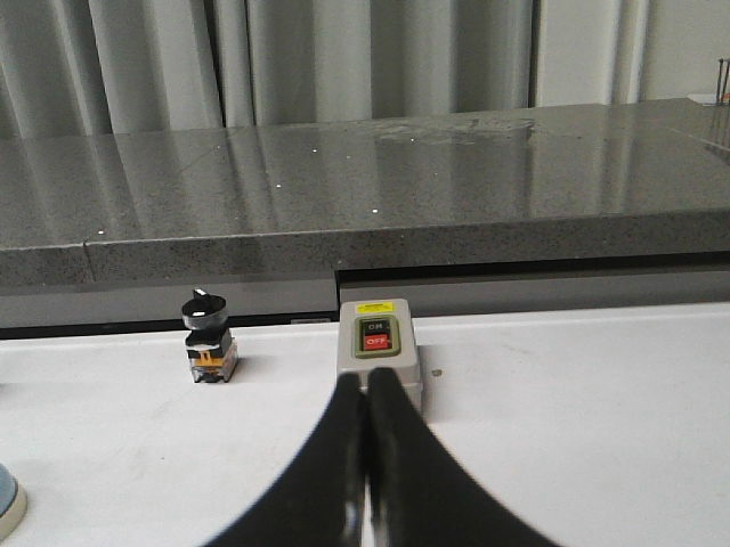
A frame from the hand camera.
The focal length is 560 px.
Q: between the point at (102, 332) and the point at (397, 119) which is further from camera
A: point at (397, 119)
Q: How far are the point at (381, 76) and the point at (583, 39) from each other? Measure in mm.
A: 370
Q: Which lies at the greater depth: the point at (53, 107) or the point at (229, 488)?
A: point at (53, 107)
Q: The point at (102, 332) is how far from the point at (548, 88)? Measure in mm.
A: 870
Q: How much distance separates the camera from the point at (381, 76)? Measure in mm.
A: 1102
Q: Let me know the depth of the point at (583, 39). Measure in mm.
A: 1012
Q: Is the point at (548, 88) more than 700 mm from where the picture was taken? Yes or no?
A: yes
